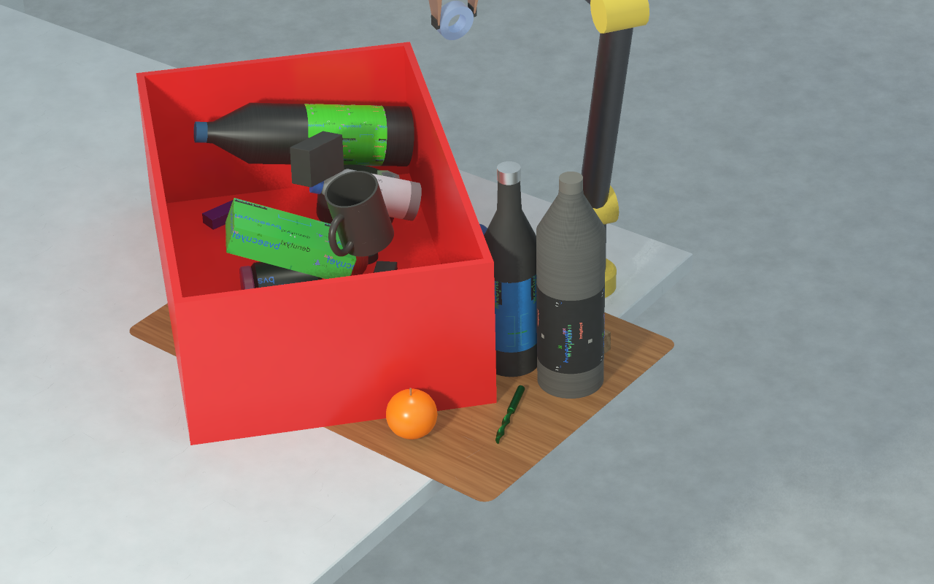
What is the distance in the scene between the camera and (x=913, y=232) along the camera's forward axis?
4.900 meters

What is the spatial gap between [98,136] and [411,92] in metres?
0.562

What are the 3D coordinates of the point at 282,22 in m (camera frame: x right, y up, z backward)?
(-0.463, 0.676, -5.765)

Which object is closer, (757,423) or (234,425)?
(234,425)

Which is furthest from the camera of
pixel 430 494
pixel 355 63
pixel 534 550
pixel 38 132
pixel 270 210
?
pixel 534 550

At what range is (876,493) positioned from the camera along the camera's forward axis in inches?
164.68

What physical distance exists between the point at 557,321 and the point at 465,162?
2267 mm

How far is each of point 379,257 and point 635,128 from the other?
82.34 inches

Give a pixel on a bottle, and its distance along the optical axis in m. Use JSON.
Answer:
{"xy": [302, 122], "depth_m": 3.284}

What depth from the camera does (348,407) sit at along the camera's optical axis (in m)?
2.959

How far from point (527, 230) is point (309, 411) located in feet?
1.190

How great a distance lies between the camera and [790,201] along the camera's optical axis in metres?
5.015

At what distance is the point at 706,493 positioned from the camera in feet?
13.766

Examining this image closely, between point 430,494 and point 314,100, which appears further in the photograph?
point 314,100

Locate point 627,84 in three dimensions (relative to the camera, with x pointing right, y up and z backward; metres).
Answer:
(0.382, 0.493, -5.461)

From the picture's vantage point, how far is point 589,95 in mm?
5422

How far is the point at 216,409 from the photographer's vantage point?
2.920 metres

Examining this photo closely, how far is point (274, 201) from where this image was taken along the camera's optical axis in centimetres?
342.2
